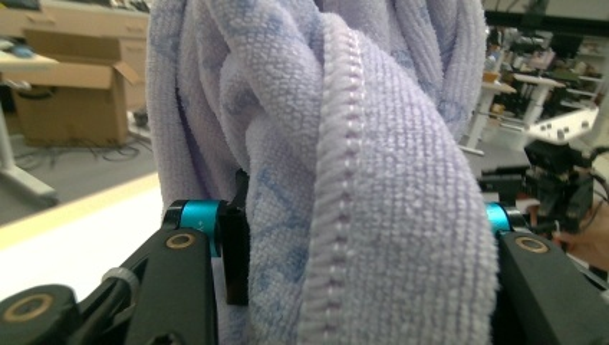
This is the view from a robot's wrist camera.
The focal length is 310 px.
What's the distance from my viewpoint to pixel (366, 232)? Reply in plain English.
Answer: Pixel (366, 232) is at a depth of 5.3cm.
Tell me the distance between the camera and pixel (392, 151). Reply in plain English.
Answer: Looking through the camera, pixel (392, 151) is about 5.7cm away.
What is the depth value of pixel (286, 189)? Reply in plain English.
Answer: The camera's distance to pixel (286, 189) comes out to 6.7cm.
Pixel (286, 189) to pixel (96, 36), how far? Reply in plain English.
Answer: The segment joining pixel (286, 189) and pixel (96, 36) has a length of 243.8cm.
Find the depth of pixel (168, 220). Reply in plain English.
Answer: The image puts pixel (168, 220) at a depth of 8.2cm.
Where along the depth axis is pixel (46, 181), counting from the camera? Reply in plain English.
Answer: From the look of it, pixel (46, 181) is 156.0cm from the camera.
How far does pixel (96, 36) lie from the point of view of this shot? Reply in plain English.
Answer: The depth at pixel (96, 36) is 194.5cm.
